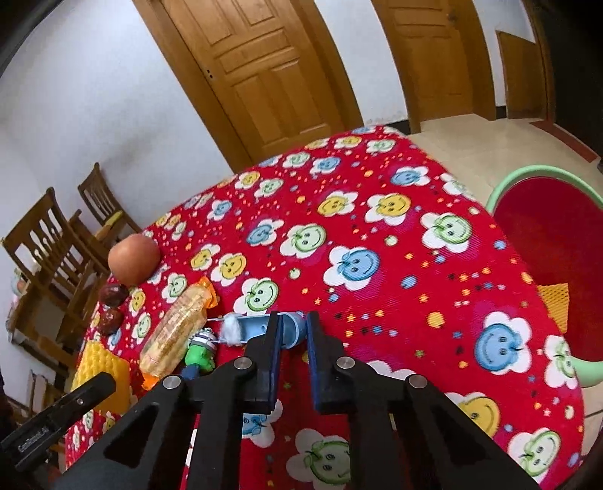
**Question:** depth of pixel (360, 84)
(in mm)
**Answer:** 1142 millimeters

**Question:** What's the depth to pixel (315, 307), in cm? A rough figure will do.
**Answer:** 15 centimeters

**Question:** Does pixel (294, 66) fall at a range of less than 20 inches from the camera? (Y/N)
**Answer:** N

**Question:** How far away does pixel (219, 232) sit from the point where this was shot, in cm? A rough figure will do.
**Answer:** 26 centimeters

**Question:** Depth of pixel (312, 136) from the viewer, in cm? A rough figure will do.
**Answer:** 161 centimeters

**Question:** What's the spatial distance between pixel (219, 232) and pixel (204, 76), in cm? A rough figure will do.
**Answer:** 167 centimeters

